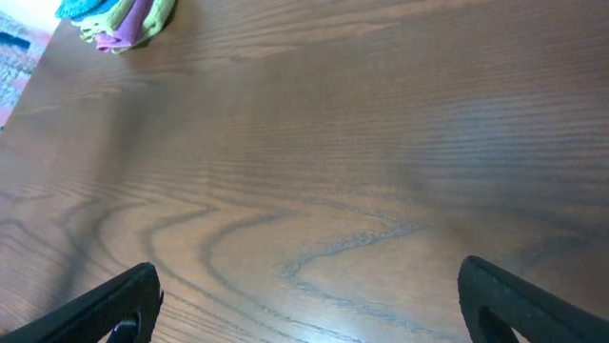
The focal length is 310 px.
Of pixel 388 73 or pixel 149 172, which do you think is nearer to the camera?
pixel 388 73

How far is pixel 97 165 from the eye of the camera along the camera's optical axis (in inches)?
17.93

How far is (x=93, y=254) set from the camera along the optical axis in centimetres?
37.8

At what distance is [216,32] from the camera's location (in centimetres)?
42.2

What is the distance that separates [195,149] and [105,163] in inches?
7.45

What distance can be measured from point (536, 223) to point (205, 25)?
454 mm

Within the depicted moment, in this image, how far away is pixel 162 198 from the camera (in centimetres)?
35.0

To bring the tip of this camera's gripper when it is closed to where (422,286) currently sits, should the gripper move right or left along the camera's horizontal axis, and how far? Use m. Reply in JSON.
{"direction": "right", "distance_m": 0.076}

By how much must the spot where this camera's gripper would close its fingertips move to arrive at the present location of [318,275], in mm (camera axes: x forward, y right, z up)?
(132, 13, -43)

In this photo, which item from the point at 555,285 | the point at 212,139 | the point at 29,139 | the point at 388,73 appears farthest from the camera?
the point at 29,139

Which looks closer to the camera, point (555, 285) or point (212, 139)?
point (555, 285)

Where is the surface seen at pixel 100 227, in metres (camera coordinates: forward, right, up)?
(0.392, -0.258, -0.073)

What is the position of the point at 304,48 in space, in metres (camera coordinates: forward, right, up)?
(0.323, 0.003, 0.128)

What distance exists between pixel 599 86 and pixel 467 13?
0.106 m

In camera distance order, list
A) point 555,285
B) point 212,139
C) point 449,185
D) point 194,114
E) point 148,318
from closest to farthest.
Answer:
point 148,318, point 555,285, point 449,185, point 212,139, point 194,114

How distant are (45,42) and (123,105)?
0.896 m

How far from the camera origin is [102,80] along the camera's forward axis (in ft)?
1.845

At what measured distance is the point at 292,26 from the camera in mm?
346

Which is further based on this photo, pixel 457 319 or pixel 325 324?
pixel 325 324

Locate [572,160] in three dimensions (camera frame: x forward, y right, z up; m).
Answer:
(0.176, 0.156, 0.005)

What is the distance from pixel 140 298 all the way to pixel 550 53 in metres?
0.266

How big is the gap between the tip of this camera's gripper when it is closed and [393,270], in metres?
0.128

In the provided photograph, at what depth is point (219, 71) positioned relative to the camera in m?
0.384

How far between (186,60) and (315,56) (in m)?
0.222

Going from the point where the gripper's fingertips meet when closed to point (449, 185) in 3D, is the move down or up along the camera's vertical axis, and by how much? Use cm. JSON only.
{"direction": "up", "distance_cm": 2.5}

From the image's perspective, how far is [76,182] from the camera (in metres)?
0.468

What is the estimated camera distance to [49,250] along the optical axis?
436mm
